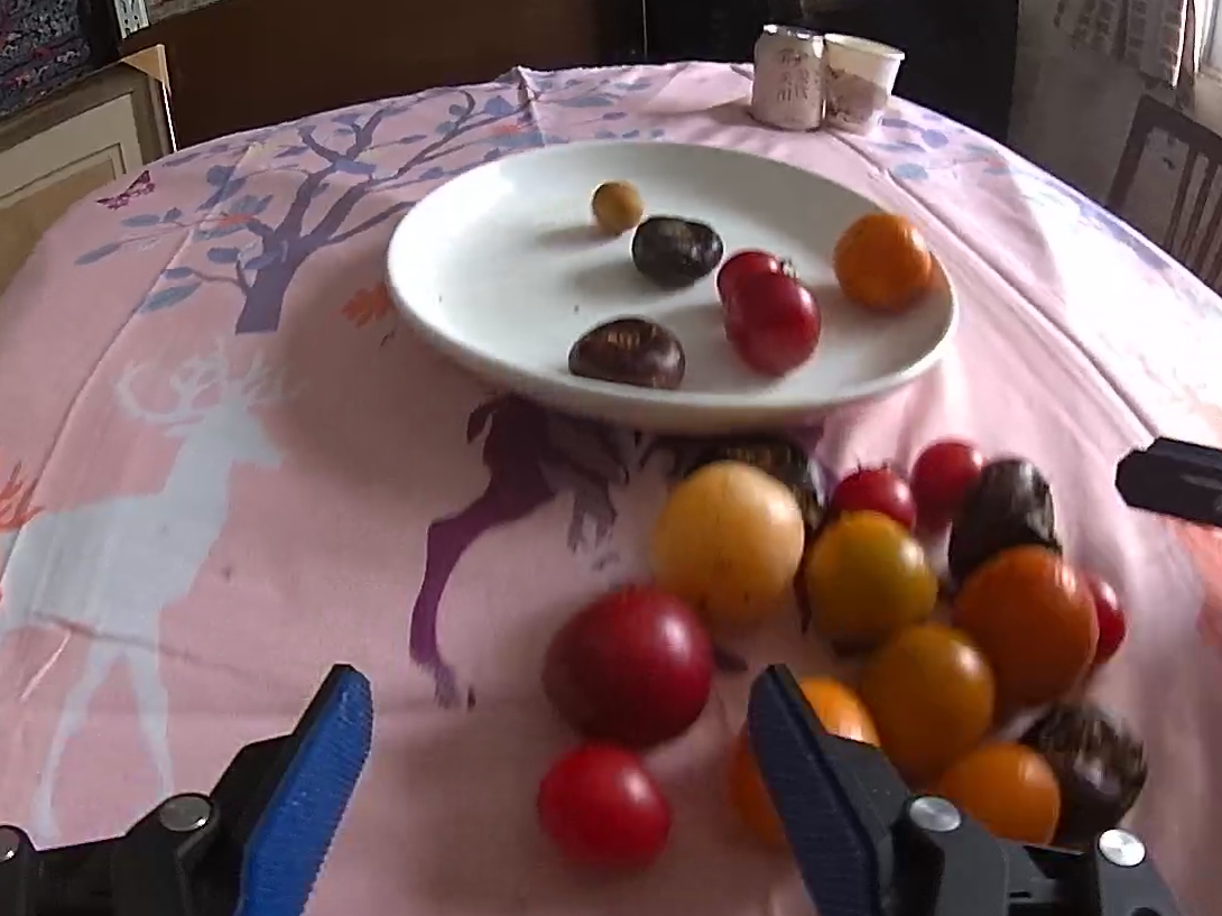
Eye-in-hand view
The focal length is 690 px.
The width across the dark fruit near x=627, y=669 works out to 0.04 meters.
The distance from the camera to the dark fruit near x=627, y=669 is 0.15 meters.
